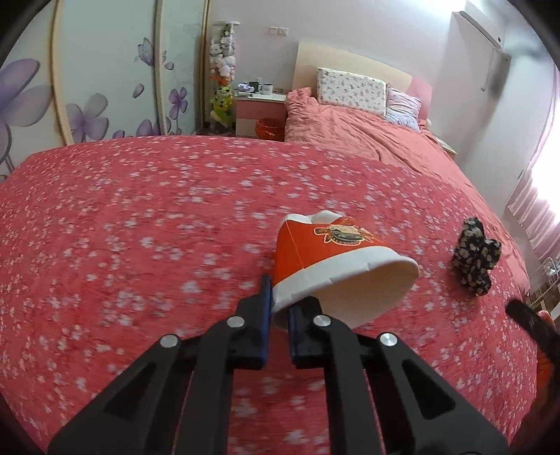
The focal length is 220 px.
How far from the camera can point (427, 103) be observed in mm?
1598

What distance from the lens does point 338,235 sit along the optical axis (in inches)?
4.27

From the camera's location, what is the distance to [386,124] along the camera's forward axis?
4.866 ft

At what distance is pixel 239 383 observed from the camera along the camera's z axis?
4.03 inches

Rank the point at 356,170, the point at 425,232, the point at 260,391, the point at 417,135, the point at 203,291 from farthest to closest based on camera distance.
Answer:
the point at 417,135 > the point at 356,170 > the point at 425,232 > the point at 203,291 > the point at 260,391

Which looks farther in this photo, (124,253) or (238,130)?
(238,130)

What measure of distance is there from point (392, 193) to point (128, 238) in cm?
31.8

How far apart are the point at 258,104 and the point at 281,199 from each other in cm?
167.7

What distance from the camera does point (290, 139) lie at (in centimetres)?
107.1

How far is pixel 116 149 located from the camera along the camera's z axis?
0.879 ft

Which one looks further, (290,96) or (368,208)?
(290,96)

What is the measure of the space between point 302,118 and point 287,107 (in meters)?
0.314

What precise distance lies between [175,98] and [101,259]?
5.391 feet

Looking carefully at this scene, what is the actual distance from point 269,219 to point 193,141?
0.664 ft

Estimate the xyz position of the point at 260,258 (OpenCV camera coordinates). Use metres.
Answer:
(-0.014, 0.023, 0.168)

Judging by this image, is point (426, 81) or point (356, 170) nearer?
point (356, 170)

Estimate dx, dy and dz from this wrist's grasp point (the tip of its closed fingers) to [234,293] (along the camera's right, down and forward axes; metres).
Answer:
(-0.031, 0.011, 0.014)

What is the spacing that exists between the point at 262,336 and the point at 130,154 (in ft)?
1.077

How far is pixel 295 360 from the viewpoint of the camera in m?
0.060

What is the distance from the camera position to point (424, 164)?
3.560ft

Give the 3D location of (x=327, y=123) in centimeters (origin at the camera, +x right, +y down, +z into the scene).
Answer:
(29.6, -64.0, 117.4)

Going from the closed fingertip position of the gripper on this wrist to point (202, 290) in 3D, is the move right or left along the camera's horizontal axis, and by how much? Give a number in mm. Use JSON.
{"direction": "left", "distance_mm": 54}

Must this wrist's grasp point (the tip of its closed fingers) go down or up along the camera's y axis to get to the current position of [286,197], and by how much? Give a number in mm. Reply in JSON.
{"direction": "up", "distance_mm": 67}

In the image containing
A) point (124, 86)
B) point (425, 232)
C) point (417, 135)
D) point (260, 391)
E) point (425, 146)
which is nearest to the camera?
point (260, 391)

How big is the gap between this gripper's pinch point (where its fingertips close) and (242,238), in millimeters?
64

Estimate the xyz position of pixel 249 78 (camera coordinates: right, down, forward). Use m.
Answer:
(-0.275, -1.422, 1.656)

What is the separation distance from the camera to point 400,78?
4.856 feet
